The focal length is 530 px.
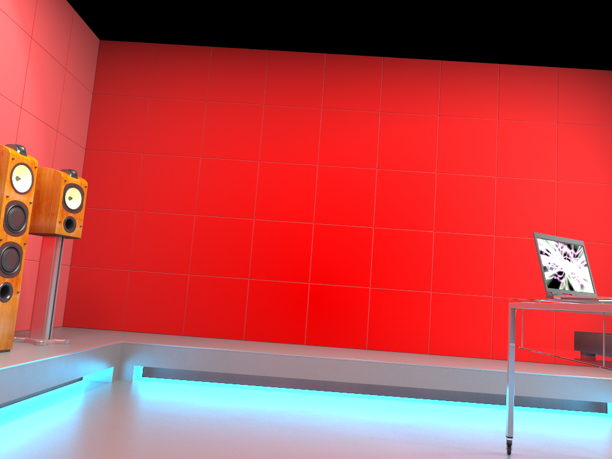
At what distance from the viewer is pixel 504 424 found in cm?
300

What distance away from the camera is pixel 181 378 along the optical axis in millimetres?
3696

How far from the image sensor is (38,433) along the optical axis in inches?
85.5

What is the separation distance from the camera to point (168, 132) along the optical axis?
4.55 metres

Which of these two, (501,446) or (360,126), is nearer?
(501,446)

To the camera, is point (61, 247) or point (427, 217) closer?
point (61, 247)

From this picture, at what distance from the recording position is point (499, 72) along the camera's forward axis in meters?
4.57

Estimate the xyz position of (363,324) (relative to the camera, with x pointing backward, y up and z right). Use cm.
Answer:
(-431, -77, 47)

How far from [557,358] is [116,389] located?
10.9 ft

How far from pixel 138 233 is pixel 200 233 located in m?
0.52

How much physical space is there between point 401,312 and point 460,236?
0.80m

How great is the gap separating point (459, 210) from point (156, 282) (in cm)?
259

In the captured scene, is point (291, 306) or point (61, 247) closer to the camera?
point (61, 247)

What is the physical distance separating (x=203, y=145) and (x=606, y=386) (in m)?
3.49

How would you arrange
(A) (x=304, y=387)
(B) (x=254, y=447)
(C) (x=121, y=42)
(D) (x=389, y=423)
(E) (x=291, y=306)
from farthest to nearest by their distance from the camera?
(C) (x=121, y=42) > (E) (x=291, y=306) > (A) (x=304, y=387) > (D) (x=389, y=423) > (B) (x=254, y=447)

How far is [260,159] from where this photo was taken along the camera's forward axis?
14.8 feet

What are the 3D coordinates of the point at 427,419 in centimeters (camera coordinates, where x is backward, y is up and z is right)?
(-298, -107, 68)

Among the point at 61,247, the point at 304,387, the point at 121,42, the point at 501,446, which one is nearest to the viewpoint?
the point at 501,446

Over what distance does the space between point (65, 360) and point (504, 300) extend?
129 inches

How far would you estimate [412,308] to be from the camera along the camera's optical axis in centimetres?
432

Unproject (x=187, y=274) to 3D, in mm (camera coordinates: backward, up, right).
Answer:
(-4392, -369, -983)

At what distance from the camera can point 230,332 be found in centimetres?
432

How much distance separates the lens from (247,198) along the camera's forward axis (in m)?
4.46
